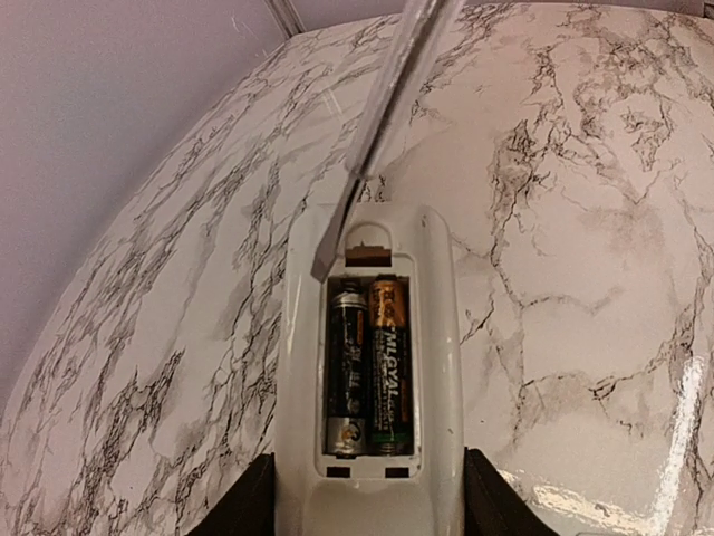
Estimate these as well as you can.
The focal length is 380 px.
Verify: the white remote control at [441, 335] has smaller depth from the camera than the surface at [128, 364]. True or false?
true
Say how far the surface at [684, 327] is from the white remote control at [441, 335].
Looks like 5.6 inches.
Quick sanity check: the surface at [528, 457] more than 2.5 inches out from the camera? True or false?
true
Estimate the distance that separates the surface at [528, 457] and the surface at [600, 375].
My estimate is 1.9 inches.
